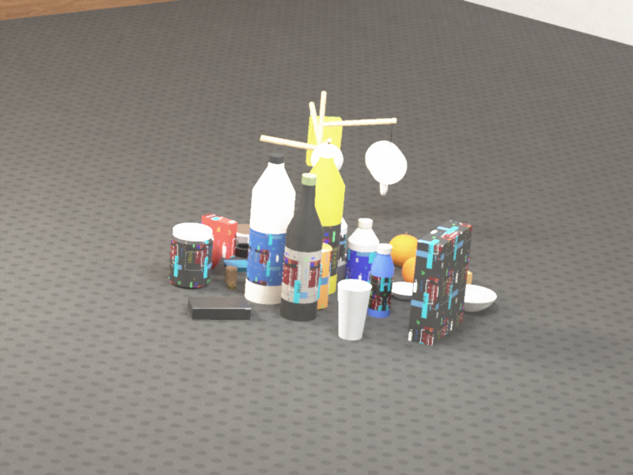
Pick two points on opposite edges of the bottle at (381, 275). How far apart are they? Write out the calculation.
Physical span ≈ 15.4 cm
Edges: (378, 316), (384, 244)
Span in pixels = √((384 − 378)² + (316 − 244)²) = 72 px
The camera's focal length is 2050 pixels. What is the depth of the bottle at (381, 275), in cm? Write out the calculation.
Distance = focal length × physical span / span in pixels = 2050 × 15.4 / 72 = 438.5 cm
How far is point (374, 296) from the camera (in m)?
4.231
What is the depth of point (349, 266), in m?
4.384
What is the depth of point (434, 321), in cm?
409.7
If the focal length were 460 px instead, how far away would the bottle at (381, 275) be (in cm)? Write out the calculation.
Distance = focal length × physical span / span in pixels = 460 × 15.4 / 72 = 98.4 cm
